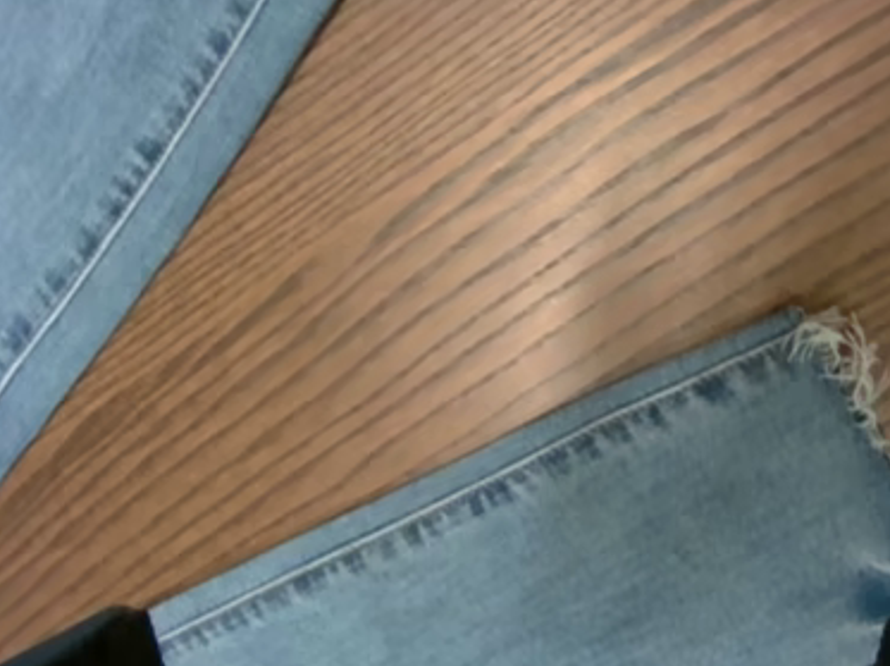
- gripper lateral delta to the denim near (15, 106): left: 7.4 inches
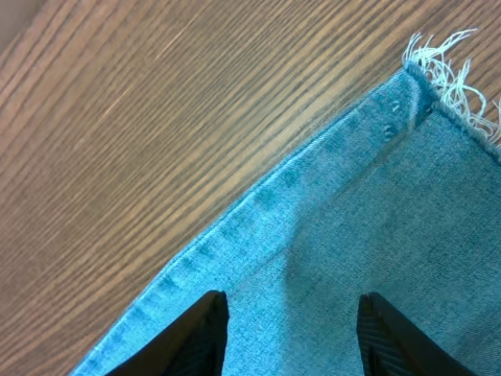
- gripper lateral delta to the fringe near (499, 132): right: 3.6 inches
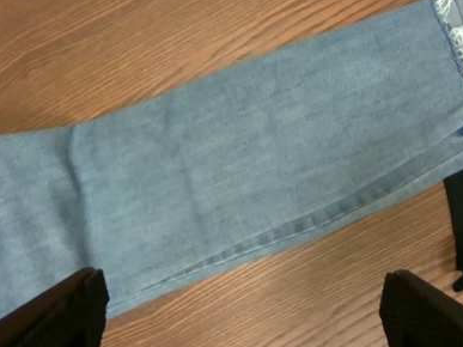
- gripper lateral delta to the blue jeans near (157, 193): left: 3.6 inches
